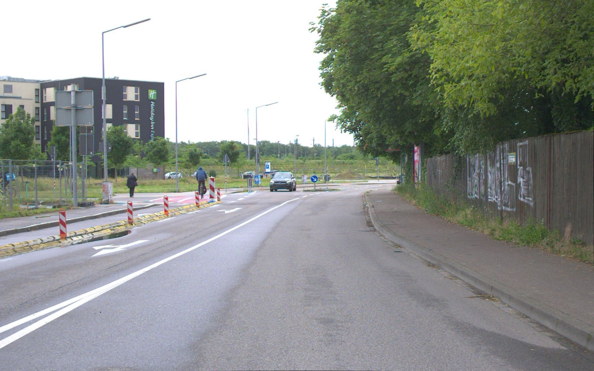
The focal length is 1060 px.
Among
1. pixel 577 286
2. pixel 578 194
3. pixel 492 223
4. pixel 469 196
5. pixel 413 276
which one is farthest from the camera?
pixel 469 196

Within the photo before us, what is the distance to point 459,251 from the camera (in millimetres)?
19471

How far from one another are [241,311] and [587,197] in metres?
8.55

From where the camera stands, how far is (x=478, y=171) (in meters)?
30.5

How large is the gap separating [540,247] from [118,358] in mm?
11742

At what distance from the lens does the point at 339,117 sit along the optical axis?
63949mm

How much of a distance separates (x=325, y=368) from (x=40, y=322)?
3.75 meters

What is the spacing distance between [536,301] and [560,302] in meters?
0.28

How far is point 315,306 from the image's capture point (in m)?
12.6

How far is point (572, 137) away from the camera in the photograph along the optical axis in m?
21.9

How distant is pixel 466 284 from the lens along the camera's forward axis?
50.1 feet

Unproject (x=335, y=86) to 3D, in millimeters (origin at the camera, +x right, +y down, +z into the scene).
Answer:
(1320, -3124, 34784)

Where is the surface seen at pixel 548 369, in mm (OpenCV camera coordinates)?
(2077, 1527, 8673)

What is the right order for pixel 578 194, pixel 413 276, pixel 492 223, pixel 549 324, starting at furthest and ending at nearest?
pixel 492 223 → pixel 578 194 → pixel 413 276 → pixel 549 324

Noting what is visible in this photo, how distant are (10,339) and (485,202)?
819 inches

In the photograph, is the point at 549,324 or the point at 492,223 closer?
the point at 549,324

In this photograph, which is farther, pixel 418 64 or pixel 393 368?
pixel 418 64

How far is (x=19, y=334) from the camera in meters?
10.2

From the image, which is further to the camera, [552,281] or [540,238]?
[540,238]

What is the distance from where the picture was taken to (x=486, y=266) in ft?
54.3

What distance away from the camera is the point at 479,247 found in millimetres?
20098

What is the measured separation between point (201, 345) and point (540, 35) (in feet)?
20.1

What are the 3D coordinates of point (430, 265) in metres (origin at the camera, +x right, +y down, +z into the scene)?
(2.32, 1.43, 18.19)
